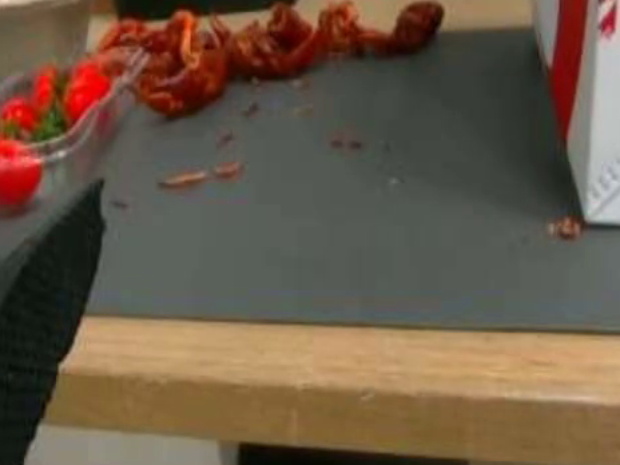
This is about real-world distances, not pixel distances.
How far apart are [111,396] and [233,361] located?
5.1 centimetres

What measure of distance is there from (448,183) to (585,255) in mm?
88

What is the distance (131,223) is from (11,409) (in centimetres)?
27.9

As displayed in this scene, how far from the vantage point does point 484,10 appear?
670 millimetres

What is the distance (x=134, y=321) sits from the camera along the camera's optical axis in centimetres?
28.7

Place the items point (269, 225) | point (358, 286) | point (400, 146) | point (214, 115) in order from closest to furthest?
point (358, 286), point (269, 225), point (400, 146), point (214, 115)

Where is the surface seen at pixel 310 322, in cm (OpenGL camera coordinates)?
(0.0, -2.8, -27.3)

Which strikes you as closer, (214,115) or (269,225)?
(269,225)

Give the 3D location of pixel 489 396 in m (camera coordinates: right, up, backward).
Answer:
(0.063, -0.043, -0.229)

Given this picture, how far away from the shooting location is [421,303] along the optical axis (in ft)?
0.897

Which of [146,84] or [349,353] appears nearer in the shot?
[349,353]

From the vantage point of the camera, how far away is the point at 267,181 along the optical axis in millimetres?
385

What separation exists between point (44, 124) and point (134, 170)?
80 millimetres

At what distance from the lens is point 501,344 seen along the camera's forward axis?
248 mm

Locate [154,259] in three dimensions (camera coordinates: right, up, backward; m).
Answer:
(-0.078, -0.010, -0.326)

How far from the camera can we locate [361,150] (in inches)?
16.02

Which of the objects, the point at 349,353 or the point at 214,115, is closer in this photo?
the point at 349,353

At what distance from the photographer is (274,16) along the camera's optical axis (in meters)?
0.547

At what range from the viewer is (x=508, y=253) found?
0.975ft

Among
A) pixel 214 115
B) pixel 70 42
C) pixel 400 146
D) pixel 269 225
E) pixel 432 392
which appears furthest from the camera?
pixel 70 42

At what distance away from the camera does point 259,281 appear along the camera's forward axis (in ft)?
0.991

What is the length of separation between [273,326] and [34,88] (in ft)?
0.975

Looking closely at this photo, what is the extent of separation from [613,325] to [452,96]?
240 mm
